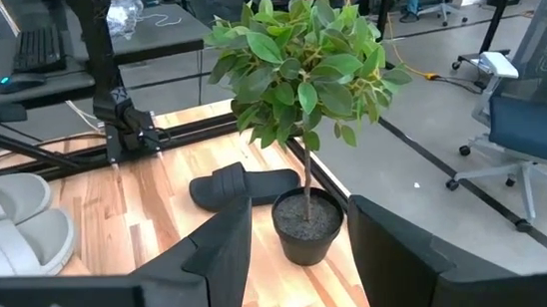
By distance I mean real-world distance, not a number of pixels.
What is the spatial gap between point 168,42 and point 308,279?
0.955 meters

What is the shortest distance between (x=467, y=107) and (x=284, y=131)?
316.6 cm

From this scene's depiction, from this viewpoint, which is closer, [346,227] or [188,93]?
[346,227]

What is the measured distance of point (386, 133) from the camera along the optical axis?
2.632 meters

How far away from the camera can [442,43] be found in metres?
4.173

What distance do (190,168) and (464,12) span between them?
19.533ft

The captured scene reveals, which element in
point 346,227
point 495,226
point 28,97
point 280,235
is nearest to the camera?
point 280,235

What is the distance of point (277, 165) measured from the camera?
81.4 cm

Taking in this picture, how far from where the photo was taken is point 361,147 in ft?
8.178

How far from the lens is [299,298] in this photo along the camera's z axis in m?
0.548

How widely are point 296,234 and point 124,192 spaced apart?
43.2 cm

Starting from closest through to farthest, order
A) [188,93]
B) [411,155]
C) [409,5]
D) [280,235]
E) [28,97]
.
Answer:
1. [280,235]
2. [28,97]
3. [411,155]
4. [188,93]
5. [409,5]

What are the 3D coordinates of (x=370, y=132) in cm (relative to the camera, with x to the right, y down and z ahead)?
(79.8, -17.6, 265.2)

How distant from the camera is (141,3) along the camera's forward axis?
144.2 centimetres

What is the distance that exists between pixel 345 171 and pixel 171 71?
233.5 cm

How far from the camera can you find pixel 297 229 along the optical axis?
55.7 centimetres

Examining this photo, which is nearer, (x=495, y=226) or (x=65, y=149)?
(x=65, y=149)

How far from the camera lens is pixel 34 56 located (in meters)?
1.173

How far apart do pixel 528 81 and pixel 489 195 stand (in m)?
0.729

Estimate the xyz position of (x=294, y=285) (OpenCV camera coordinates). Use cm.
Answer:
(3.8, 23.2, 56.8)

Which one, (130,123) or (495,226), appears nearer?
(130,123)

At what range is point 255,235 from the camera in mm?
649

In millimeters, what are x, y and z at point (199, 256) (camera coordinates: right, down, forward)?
(-15, 21, 64)
